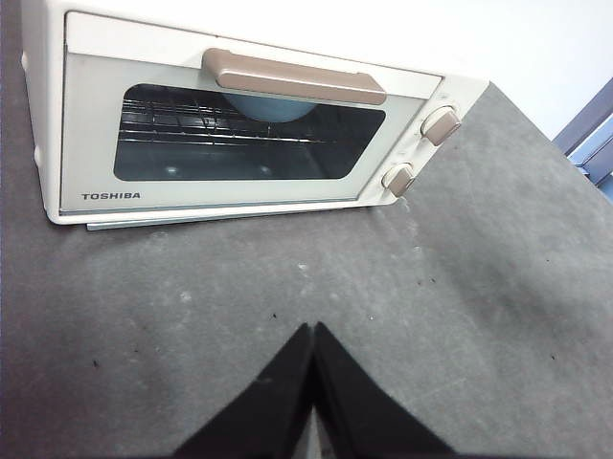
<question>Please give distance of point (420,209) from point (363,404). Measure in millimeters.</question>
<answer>About 557 millimeters, straight-line.</answer>
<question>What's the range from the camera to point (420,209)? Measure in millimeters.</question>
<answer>Maybe 612 millimeters.</answer>
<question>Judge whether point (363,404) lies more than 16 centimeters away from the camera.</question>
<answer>No</answer>
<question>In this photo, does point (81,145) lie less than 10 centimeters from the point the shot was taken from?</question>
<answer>No</answer>
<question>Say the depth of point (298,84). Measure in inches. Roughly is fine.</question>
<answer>The depth is 11 inches.</answer>
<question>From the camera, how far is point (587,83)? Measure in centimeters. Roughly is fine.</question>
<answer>Its depth is about 150 centimeters.</answer>
